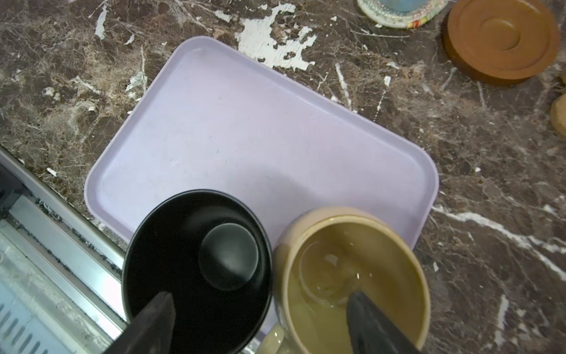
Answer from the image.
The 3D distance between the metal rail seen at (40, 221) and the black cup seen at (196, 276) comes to 190 mm.
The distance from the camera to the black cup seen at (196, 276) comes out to 210 mm.
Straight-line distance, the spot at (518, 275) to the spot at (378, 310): 241 mm.
